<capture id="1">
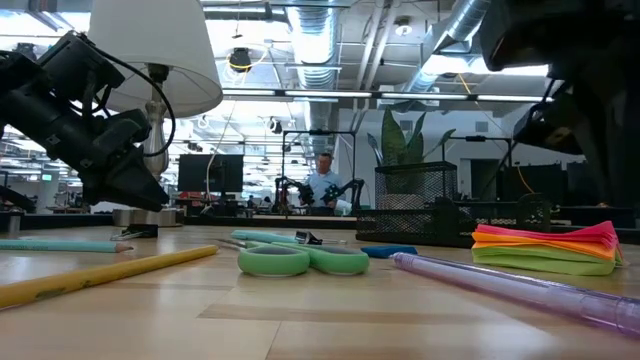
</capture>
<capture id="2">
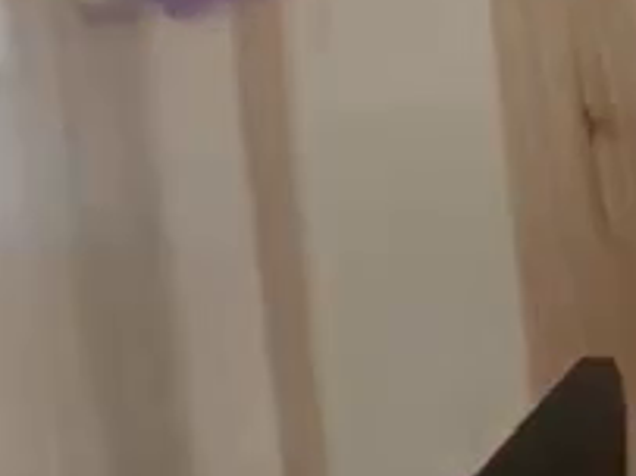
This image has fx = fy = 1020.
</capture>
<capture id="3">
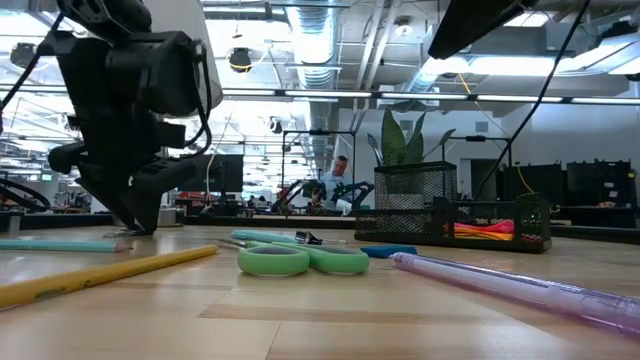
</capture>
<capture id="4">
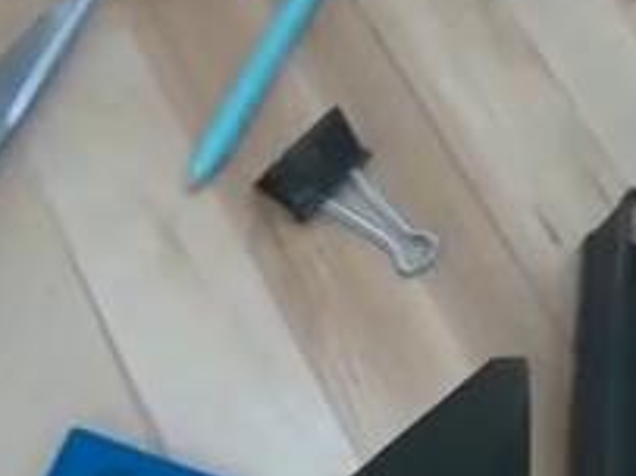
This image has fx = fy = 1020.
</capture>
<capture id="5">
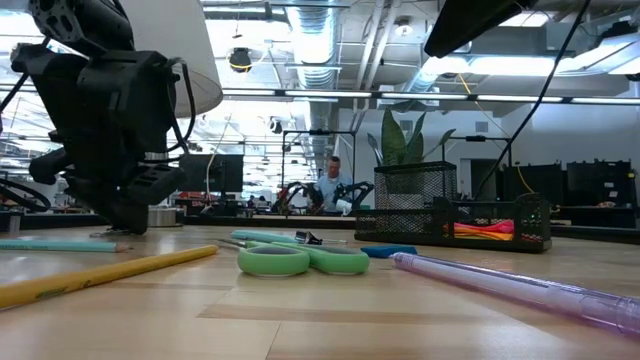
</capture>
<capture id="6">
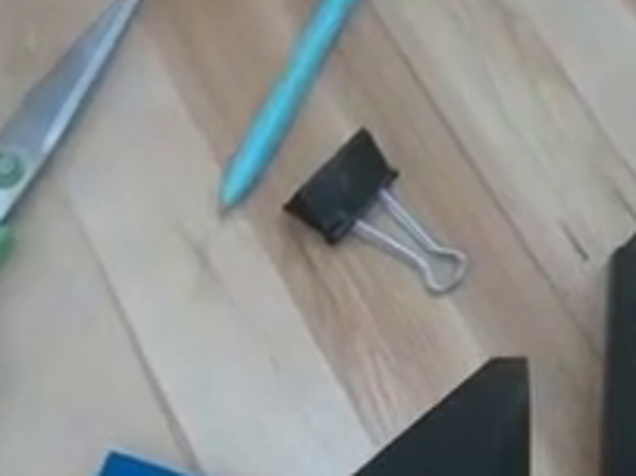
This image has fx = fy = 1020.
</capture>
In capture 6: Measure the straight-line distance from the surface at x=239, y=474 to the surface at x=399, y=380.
0.052 meters

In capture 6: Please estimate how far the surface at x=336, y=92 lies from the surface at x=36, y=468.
0.147 meters

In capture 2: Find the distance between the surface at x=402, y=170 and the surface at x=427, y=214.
0.008 meters

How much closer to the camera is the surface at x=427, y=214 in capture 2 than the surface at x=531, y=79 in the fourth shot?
0.202 meters

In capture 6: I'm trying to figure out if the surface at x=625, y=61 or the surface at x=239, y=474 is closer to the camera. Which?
the surface at x=239, y=474

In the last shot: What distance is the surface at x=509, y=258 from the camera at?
0.325 meters

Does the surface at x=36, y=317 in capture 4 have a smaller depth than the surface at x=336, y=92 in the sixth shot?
yes

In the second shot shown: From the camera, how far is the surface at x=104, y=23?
0.181 meters

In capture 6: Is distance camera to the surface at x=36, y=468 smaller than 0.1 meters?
no

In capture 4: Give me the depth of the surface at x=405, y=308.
0.310 meters

